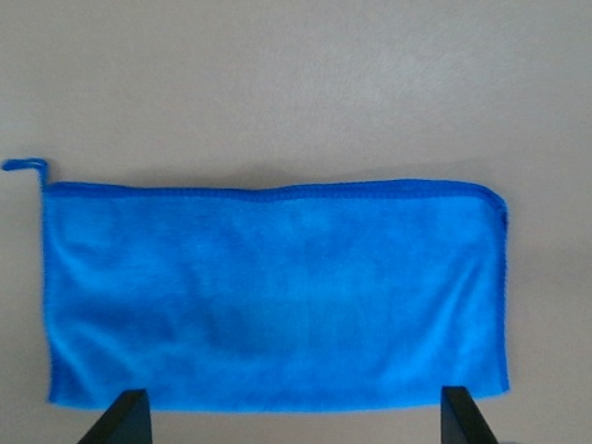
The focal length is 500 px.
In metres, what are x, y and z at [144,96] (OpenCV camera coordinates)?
(-0.089, -0.075, 0.298)

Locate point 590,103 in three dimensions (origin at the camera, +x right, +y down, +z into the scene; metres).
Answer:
(0.182, -0.073, 0.291)

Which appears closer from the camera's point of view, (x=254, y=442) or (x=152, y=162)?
(x=152, y=162)

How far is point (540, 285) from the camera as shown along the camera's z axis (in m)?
0.312

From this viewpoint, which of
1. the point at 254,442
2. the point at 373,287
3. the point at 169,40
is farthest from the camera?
the point at 254,442

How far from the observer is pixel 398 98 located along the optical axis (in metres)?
0.295

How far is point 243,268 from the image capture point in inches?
12.35

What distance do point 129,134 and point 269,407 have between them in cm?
19.6

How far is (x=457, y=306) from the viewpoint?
0.313 metres

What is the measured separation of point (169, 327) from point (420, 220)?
17.3 cm

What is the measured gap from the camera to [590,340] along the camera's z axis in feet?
1.041

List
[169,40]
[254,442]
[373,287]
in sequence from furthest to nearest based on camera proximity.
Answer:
[254,442] → [373,287] → [169,40]

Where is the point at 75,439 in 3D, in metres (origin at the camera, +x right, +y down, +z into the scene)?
(-0.146, 0.145, 0.337)

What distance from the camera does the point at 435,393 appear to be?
32.4cm

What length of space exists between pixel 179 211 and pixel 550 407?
0.920 ft

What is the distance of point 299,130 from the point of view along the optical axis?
0.300m

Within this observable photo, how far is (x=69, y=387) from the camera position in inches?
12.86

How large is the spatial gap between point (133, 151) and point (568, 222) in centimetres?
27.6

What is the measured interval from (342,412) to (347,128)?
0.615 feet

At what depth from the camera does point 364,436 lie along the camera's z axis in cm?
33.3

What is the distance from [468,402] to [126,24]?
10.66 inches

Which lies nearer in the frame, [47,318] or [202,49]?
[202,49]
